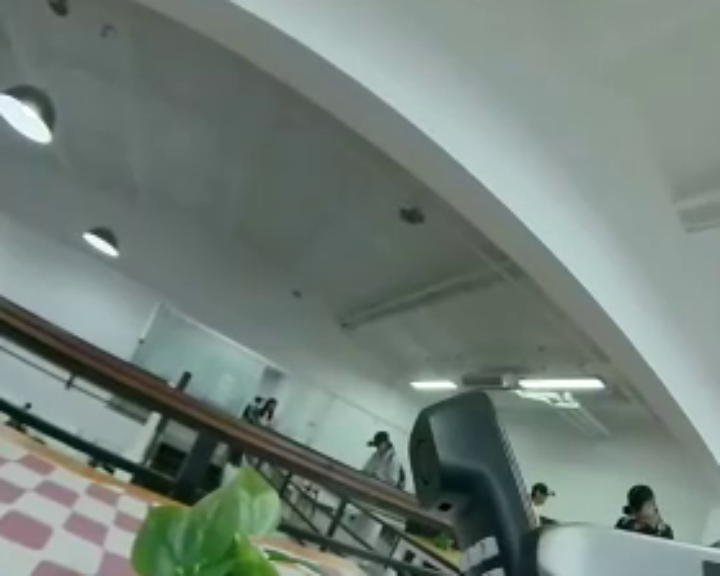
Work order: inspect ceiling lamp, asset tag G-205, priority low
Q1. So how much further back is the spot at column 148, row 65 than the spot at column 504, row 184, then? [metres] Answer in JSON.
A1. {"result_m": 1.36}

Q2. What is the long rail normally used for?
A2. Stopping people from falling

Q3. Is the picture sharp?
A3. No, it is rather soft and blurry, especially in the background.

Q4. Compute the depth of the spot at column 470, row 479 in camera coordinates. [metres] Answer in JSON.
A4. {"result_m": 0.13}

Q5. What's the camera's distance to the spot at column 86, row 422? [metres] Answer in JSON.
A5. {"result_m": 4.75}

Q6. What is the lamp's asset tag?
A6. G-205

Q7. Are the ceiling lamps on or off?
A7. The ceiling lamps are on.

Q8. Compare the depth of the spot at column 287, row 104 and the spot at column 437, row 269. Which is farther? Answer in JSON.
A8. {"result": "spot at column 437, row 269"}

